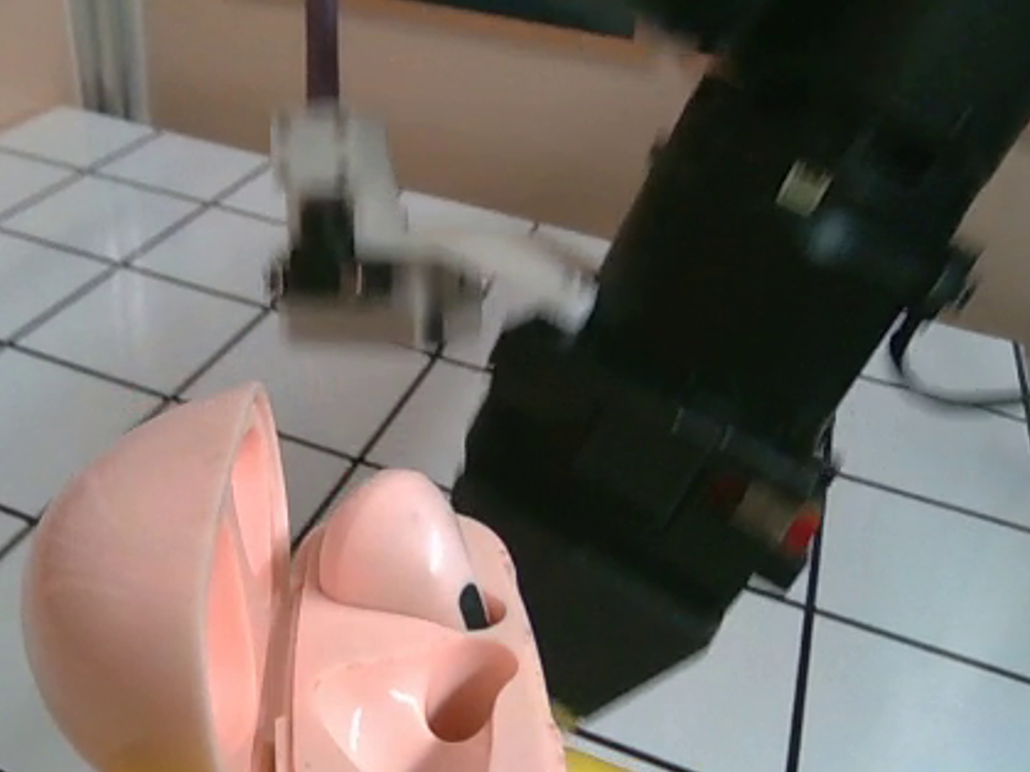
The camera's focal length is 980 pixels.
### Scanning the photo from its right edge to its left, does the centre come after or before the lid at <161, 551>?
Before

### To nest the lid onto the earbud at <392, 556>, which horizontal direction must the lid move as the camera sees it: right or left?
Right

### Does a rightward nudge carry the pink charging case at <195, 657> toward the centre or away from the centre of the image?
Toward the centre

